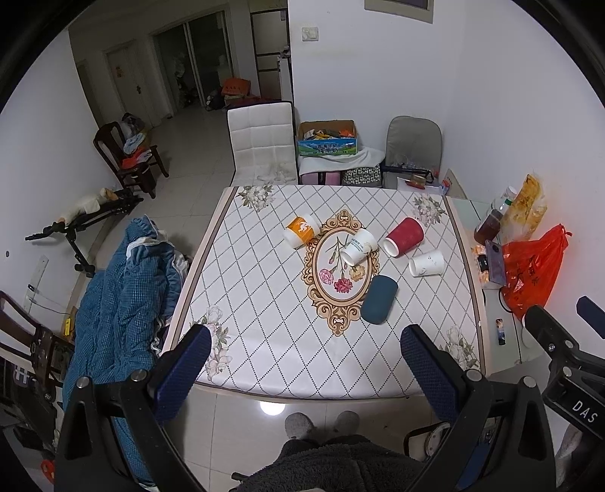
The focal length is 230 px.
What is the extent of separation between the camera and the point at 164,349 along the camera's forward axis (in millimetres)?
502

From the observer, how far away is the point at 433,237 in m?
0.67

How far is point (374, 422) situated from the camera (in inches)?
36.12

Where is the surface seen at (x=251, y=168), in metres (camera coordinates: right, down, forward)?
(-0.338, -0.562, 1.383)

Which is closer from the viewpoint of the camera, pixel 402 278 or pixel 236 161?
pixel 402 278

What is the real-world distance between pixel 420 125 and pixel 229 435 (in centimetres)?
207.5

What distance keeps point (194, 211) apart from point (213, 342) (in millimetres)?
1617

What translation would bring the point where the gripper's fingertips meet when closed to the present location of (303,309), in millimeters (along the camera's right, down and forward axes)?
(-1, 93, 432)

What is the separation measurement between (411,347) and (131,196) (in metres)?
2.65

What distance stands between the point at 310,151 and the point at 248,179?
0.41 m

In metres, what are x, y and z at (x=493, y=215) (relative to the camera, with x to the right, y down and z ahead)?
(0.616, -0.134, 0.561)

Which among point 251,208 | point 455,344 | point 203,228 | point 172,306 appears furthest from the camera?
point 203,228

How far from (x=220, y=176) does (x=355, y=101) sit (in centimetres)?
148.6

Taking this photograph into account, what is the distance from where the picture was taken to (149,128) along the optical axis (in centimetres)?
323.6

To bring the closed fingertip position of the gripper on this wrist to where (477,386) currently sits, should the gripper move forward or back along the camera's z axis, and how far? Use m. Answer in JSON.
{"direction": "back", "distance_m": 0.073}

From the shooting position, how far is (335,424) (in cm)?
92.1

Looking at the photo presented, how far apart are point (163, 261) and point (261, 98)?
3.44 metres

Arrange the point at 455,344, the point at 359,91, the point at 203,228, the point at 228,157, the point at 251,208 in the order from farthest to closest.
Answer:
the point at 228,157 → the point at 203,228 → the point at 359,91 → the point at 251,208 → the point at 455,344

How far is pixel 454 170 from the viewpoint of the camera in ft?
3.65

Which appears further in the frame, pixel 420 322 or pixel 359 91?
pixel 359 91

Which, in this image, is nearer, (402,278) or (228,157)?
(402,278)

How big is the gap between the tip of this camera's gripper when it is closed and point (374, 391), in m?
0.43

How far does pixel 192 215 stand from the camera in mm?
1797

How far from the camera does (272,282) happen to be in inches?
23.91

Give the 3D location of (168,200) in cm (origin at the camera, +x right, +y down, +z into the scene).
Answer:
(-133.7, -56.0, 195.4)

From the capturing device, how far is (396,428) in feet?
2.88

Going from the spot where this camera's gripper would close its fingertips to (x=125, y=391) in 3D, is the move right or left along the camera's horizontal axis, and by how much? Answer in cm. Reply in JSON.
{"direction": "left", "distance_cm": 6.4}
